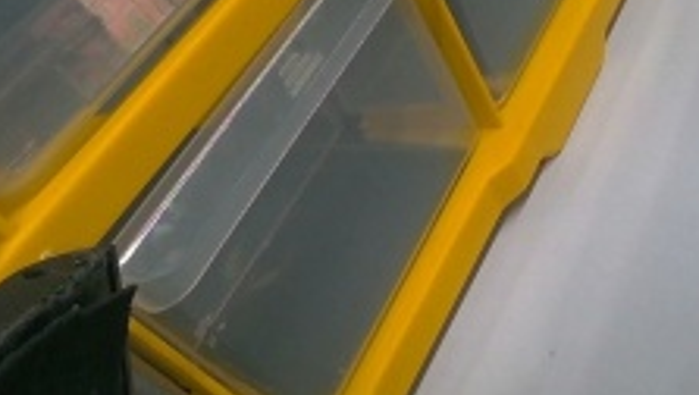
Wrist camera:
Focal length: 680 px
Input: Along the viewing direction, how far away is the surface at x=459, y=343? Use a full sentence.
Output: From where the picture was taken, the surface at x=459, y=343 is about 20.6 cm away.
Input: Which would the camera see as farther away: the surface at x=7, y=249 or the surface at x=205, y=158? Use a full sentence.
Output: In this photo, of the surface at x=7, y=249 and the surface at x=205, y=158, the more distant one is the surface at x=205, y=158.
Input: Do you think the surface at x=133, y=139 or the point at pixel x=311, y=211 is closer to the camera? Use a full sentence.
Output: Of the surface at x=133, y=139 and the point at pixel x=311, y=211, nearest the camera position is the surface at x=133, y=139.
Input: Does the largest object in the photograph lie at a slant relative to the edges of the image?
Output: Yes, it runs diagonally.
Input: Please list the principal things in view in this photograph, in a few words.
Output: Frame with transparent panels, dark gripper part, pale surface
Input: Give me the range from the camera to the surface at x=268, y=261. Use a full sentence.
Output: The distance between the lens and the surface at x=268, y=261 is 16.0 cm.
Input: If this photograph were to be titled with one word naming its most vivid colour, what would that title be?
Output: Yellow
